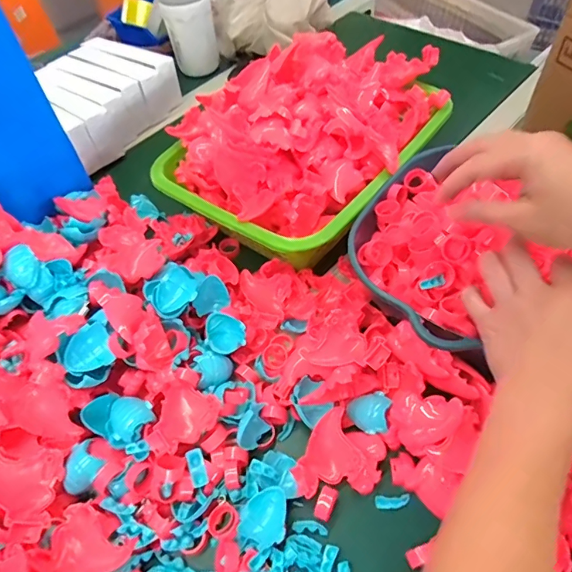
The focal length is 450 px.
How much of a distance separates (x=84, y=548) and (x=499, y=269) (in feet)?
1.28

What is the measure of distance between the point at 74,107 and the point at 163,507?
568 mm

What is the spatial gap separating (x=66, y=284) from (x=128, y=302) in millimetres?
76

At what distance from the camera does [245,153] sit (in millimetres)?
488

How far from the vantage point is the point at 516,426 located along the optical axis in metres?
0.28

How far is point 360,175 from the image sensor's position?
516 millimetres

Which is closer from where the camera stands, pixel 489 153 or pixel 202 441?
pixel 489 153

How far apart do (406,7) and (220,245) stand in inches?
68.49

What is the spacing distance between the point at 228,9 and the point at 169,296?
601 millimetres

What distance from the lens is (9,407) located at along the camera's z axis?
38.9cm

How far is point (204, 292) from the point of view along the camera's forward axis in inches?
19.25

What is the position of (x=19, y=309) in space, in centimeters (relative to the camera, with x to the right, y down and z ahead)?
(-26.6, 2.3, 44.8)

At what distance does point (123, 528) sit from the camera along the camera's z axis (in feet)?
1.18

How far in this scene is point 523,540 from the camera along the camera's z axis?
9.80 inches

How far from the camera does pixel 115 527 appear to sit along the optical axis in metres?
0.36

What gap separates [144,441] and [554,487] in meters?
0.30

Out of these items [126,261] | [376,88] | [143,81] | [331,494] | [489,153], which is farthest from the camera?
[143,81]

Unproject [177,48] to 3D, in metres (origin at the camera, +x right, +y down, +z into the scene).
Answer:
(-0.189, -0.416, 0.786)

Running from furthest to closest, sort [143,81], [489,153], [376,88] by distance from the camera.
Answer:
[143,81]
[376,88]
[489,153]

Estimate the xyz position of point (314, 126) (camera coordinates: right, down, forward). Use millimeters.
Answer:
(33, -184, 519)

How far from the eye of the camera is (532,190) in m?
0.30

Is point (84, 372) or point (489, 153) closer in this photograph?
point (489, 153)
